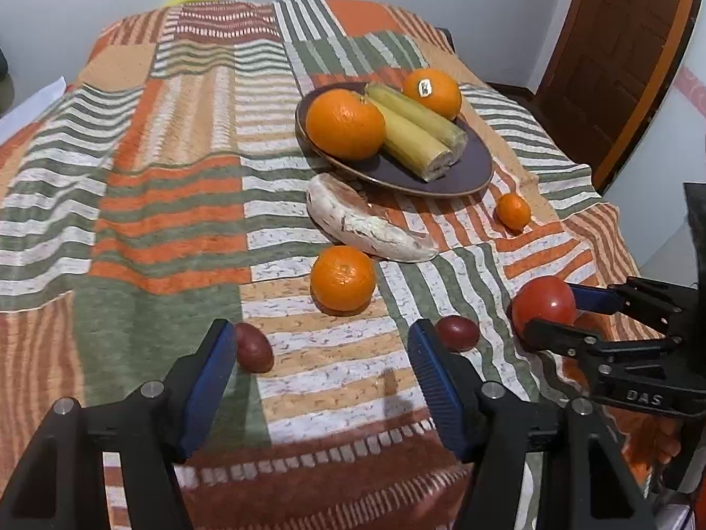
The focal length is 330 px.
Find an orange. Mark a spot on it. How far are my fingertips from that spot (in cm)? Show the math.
Where the fingertips would meet: pixel (322, 326), depth ≈ 13.1 cm
Orange: pixel (343, 123), depth ≈ 22.1 cm
Forward = object depth − fingertip depth = 22.1 − 13.1 = 9.0 cm
Right of the fingertips ≈ 1.5 cm
Down from the fingertips ≈ -11.8 cm
Straight-line distance = √(forward² + right² + down²) = √(9.0² + 1.5² + (-11.8)²) = 14.9 cm
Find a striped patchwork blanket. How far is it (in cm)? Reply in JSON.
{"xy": [146, 211], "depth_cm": 21.2}
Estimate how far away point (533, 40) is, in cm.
146.1
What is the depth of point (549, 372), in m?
0.166
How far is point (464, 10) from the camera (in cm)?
125.1
